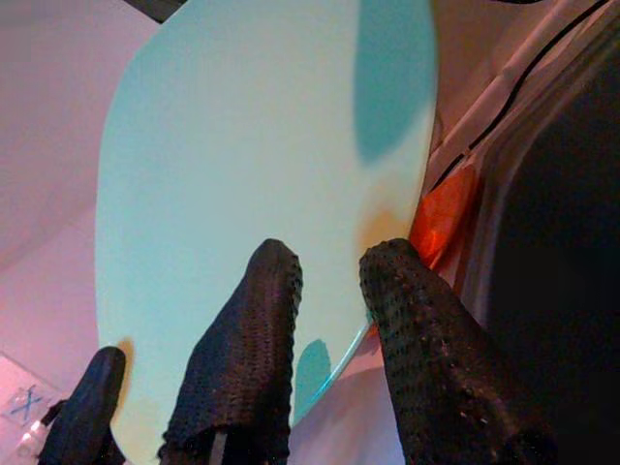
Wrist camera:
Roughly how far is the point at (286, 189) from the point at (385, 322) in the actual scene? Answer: Close to 89 mm.
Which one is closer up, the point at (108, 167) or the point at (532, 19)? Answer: The point at (108, 167) is closest.
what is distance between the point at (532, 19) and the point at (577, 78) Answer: That's roughly 106 mm.
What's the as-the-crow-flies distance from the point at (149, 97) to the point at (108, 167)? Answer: About 56 mm, straight-line.
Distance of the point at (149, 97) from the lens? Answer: Looks like 254 mm.
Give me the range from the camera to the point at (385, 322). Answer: 84 mm, roughly.
